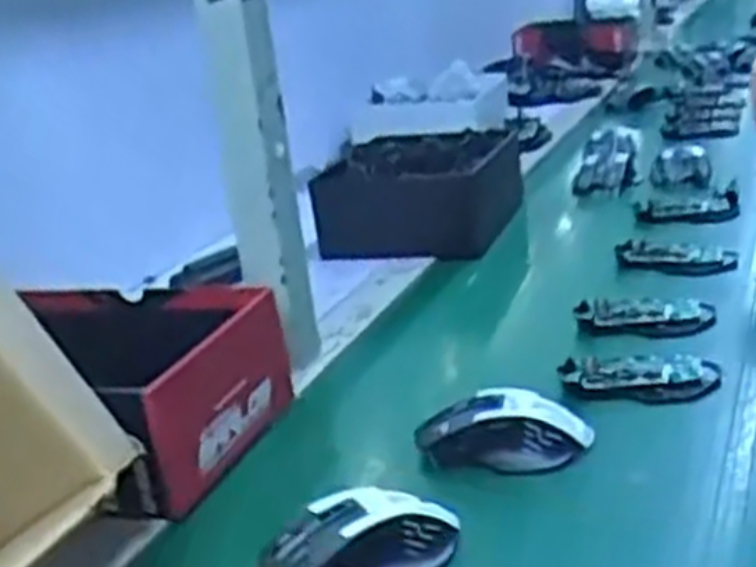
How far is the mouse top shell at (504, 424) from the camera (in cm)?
70.7
